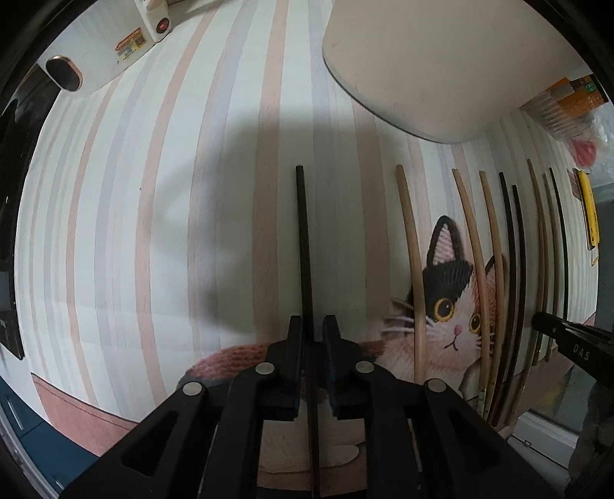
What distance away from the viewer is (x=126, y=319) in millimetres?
110

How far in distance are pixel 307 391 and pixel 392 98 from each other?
197mm

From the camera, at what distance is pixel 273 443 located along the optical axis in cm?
12.1

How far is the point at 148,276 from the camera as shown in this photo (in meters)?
0.11

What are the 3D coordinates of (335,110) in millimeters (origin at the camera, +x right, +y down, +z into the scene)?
(16, -97, 129)

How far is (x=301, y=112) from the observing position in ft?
0.41

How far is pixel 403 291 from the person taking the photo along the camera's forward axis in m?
0.13

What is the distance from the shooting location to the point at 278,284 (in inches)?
4.87

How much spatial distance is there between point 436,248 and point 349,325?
2.93 inches

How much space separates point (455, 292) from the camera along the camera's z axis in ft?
0.45

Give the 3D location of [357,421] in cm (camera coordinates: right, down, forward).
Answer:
(3.1, 10.7, 12.8)

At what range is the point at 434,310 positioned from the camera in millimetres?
136

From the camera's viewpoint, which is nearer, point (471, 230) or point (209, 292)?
point (209, 292)

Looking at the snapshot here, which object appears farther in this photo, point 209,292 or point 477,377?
point 477,377

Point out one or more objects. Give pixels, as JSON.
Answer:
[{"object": "small sticker", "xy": [131, 45]}]

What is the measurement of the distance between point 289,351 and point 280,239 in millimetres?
59

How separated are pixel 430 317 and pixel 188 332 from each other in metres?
0.15
